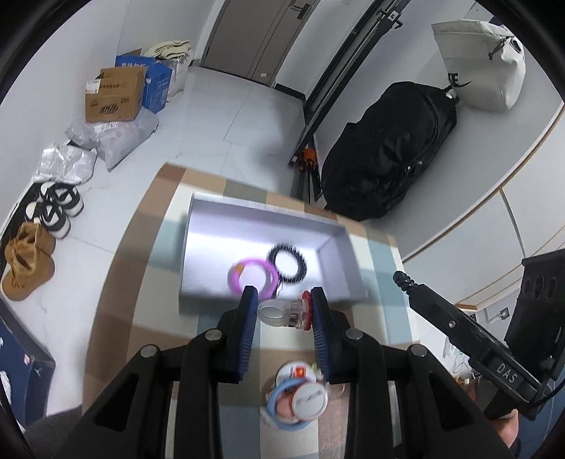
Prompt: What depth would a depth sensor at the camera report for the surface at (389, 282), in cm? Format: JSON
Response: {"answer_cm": 33.2}

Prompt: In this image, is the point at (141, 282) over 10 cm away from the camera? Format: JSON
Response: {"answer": true}

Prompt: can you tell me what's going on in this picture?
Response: a black gripper is held over a striped surface with an open white box and some colourful rings, with shoes, bags and cardboard in the room behind.

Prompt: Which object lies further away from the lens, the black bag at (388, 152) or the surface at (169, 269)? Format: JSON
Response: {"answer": "black bag at (388, 152)"}

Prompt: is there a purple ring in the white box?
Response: yes, there is

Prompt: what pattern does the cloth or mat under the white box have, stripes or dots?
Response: stripes

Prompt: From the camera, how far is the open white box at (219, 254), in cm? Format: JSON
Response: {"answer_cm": 23.6}

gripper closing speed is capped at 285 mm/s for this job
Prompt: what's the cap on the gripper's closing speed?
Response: it's capped at 285 mm/s.

